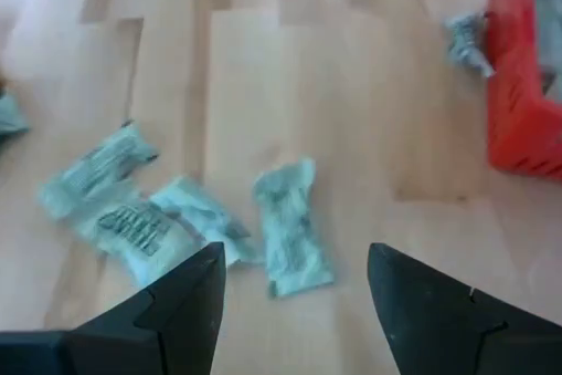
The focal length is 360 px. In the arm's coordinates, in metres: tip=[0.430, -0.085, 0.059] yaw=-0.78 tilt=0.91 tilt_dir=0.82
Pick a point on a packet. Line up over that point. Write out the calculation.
Packet: at (298, 269)
Spot straight below the gripper: (295, 296)
Error right in the picture ≈ 0.001 m
Error up in the picture ≈ 0.011 m
Picture right, in the arm's axes = (cos(yaw), sin(yaw)) = (cos(-0.78), sin(-0.78)) = (0.711, -0.703)
Picture up, in the arm's axes = (-sin(yaw), cos(yaw)) = (0.703, 0.711)
Move = error right × picture right + error up × picture up = 0.001 × (0.711, -0.703) + 0.011 × (0.703, 0.711) = (0.008, 0.007) m
Goal = tip + move = (0.430, -0.085) + (0.008, 0.007) = (0.438, -0.078) m
Distance to move = √(0.008² + 0.007²) = 0.011 m
Already lined up (within 0.02 m)? 0.011 < 0.02, so yes
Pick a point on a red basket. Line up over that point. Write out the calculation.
Red basket: at (551, 137)
Spot straight below the gripper: (295, 296)
Error right in the picture ≈ 0.092 m
Error up in the picture ≈ 0.043 m
Picture right, in the arm's axes = (cos(yaw), sin(yaw)) = (cos(-0.78), sin(-0.78)) = (0.711, -0.703)
Picture up, in the arm's axes = (-sin(yaw), cos(yaw)) = (0.703, 0.711)
Move = error right × picture right + error up × picture up = 0.092 × (0.711, -0.703) + 0.043 × (0.703, 0.711) = (0.096, -0.034) m
Goal = tip + move = (0.430, -0.085) + (0.096, -0.034) = (0.526, -0.119) m
Distance to move = √(0.096² + (-0.034)²) = 0.102 m
Already lined up (within 0.02 m)? 0.102 ≥ 0.02, so no
